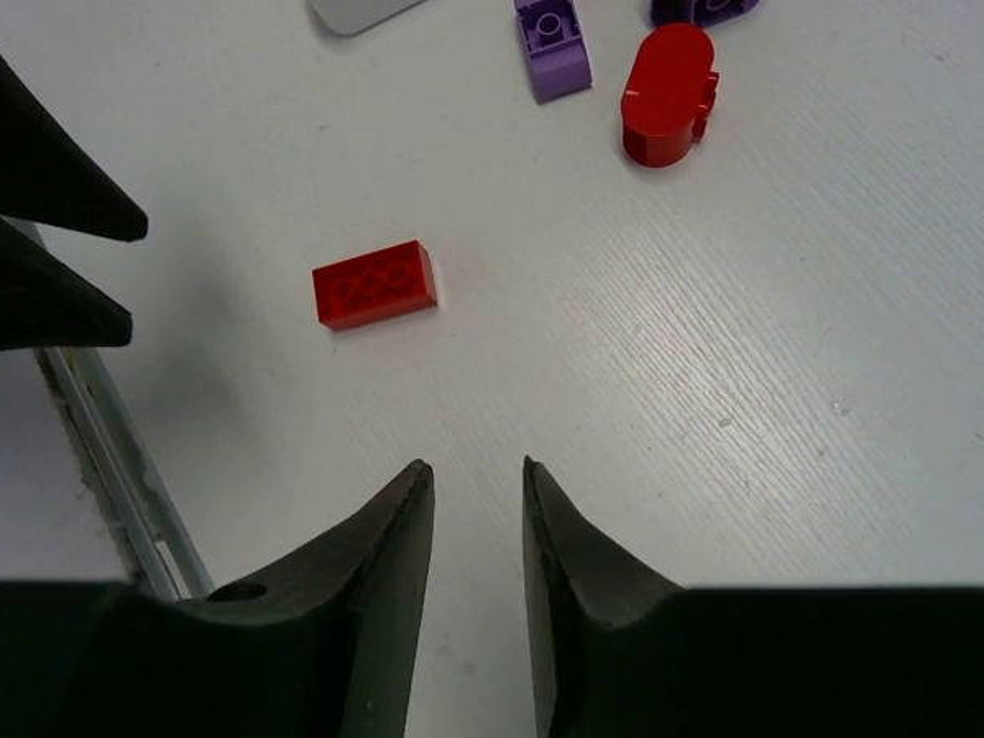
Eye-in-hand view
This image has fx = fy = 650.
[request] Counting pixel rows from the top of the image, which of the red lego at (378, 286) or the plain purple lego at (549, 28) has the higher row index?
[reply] the red lego
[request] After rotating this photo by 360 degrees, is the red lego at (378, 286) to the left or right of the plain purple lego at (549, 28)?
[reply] left
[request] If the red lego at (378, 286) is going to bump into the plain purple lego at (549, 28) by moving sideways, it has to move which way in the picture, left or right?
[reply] right
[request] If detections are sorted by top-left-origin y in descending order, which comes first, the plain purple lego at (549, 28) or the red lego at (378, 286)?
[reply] the red lego
